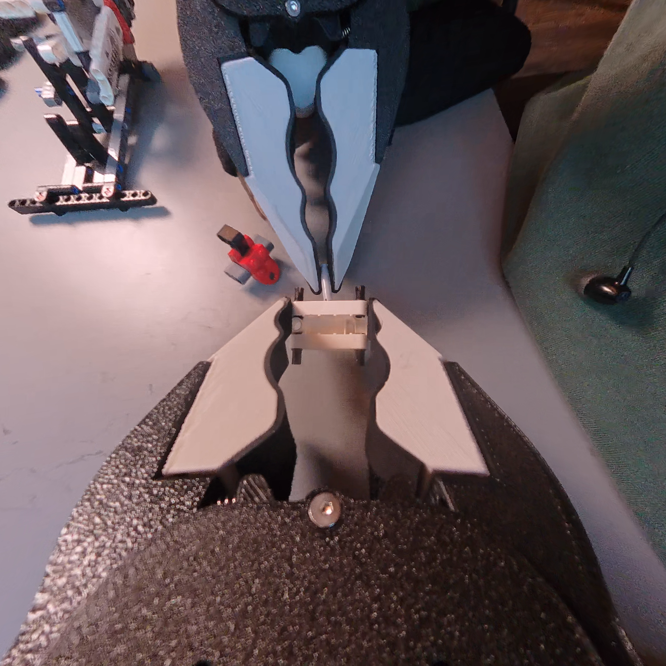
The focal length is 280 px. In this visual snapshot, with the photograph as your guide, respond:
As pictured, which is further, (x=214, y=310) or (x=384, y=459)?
(x=214, y=310)

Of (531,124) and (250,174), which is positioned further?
(531,124)

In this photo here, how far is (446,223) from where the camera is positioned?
0.195m

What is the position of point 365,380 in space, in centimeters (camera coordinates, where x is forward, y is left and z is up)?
(16.0, -1.8, -2.7)

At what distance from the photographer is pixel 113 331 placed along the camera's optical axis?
0.577ft

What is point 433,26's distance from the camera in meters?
0.239

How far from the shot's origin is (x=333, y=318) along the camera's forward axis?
0.143m

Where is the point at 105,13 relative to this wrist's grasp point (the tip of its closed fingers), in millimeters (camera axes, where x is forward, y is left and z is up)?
(38, 156, 204)

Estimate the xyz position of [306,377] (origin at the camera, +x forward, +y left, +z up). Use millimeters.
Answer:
(162, 15, -26)

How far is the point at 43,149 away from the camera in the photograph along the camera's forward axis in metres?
0.235

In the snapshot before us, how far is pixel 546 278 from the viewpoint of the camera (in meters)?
0.152

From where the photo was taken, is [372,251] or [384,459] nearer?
[384,459]

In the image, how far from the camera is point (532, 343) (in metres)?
0.163

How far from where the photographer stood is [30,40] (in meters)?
0.178

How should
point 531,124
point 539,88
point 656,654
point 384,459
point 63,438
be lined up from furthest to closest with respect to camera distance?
point 539,88
point 531,124
point 63,438
point 656,654
point 384,459

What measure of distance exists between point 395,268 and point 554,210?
8.6cm

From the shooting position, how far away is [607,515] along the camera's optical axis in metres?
0.132

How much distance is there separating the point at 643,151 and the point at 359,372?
152 mm

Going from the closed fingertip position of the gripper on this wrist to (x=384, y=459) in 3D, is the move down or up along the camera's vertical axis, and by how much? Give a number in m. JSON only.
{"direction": "down", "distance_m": 0.047}

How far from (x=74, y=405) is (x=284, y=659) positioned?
0.188 meters

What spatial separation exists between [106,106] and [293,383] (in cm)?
27.2

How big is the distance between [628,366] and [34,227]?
0.377 meters

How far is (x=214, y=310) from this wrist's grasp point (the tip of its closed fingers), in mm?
80

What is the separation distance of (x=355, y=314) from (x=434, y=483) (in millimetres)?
87

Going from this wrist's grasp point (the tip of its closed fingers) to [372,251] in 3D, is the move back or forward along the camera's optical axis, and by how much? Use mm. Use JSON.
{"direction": "forward", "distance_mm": 37}

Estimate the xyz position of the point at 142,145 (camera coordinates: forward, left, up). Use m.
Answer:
(0.233, 0.159, 0.156)

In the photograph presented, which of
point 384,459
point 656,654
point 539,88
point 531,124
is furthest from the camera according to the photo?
point 539,88
